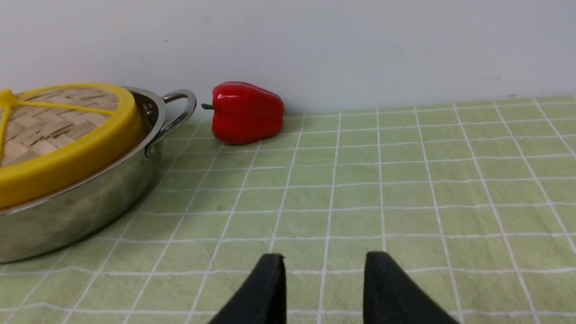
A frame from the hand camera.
Need to know the nearer one: point x=308, y=45 or the pot at pixel x=71, y=211.

pot at pixel x=71, y=211

the depth at point x=433, y=104? Answer in mm.

572

depth of point x=485, y=19
Answer in mm.

506

Tell me the distance from the camera to point x=59, y=40. Answer in mm.

592

Find which of point x=486, y=280 and point x=3, y=82 lies farther from the camera.

point x=3, y=82

